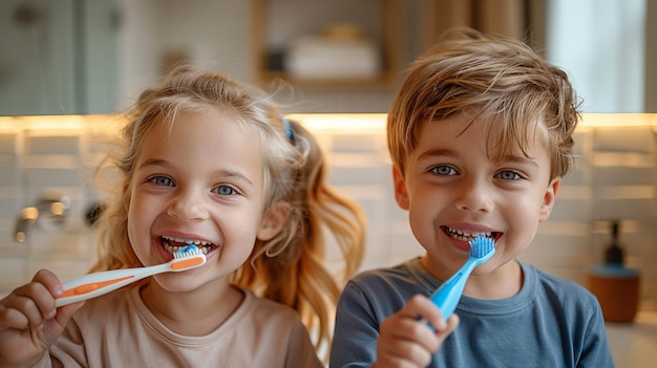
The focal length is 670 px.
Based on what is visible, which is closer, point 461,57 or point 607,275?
point 461,57

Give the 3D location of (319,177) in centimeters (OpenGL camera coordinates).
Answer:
(-1, 1, -98)

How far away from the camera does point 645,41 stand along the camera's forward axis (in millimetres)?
1000

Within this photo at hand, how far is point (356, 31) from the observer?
4.79ft

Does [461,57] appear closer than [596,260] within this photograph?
Yes

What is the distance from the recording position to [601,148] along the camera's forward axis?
1048 mm

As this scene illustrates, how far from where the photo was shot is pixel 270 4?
149cm

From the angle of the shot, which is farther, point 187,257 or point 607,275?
point 607,275

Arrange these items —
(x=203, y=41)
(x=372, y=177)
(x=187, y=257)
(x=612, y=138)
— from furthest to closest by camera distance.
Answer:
(x=203, y=41) → (x=372, y=177) → (x=612, y=138) → (x=187, y=257)

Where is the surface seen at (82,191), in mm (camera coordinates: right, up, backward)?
(-432, -13, -1178)

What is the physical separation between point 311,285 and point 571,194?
1.48ft

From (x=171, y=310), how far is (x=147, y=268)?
0.13m

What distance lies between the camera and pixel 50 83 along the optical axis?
119cm

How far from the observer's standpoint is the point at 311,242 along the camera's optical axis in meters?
0.99

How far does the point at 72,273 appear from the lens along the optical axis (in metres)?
1.10

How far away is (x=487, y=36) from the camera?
1065 mm

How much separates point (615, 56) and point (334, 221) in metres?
0.51

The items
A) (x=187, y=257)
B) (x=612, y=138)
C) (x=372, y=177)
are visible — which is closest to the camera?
(x=187, y=257)

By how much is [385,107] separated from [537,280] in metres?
0.57

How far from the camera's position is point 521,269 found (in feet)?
2.86

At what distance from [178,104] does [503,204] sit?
0.40 m

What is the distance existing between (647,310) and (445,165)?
0.46 m

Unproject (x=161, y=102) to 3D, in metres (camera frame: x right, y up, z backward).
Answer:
(-0.21, 0.10, -0.82)
